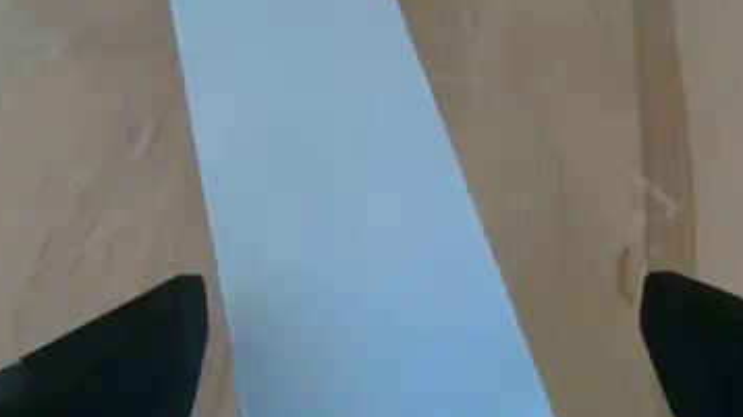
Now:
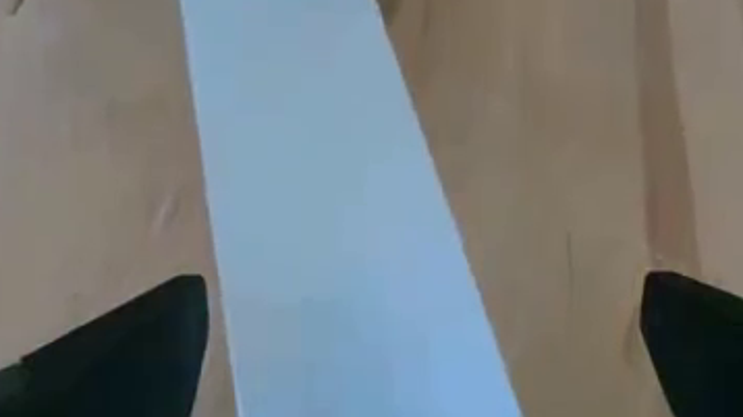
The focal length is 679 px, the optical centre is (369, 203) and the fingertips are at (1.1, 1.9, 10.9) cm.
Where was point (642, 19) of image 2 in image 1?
out of view
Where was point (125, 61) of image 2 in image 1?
out of view
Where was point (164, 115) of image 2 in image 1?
[143, 43]
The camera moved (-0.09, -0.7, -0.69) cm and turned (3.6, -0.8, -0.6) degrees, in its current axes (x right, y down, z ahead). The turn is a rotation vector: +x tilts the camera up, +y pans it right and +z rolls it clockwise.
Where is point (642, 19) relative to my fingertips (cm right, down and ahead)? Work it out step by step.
Match in image 1: out of view, so can't triangulate
Estimated depth ~ 25.9 cm
Right of the camera = (x - centre x) * depth / focal length = (642 - 369) * 25.9 / 679 = 10.4 cm
Down from the camera = (y - centre y) * depth / focal length = (19 - 203) * 25.9 / 679 = -7.0 cm
From the fingertips = (right, down, depth) - fingertips = (10.4, -7.0, 25.9) - (1.1, 1.9, 10.9) = (9.3, -8.9, 15.0) cm
Is that point where the fingertips would close? no
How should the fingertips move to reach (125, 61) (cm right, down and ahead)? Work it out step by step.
Match in image 1: out of view, so can't triangulate
Estimated depth ~ 22.7 cm
Right of the camera = (x - centre x) * depth / focal length = (125 - 369) * 22.7 / 679 = -8.2 cm
Down from the camera = (y - centre y) * depth / focal length = (61 - 203) * 22.7 / 679 = -4.7 cm
From the fingertips = (right, down, depth) - fingertips = (-8.2, -4.7, 22.7) - (1.1, 1.9, 10.9) = (-9.3, -6.6, 11.8) cm
Is that point where the fingertips would close? no
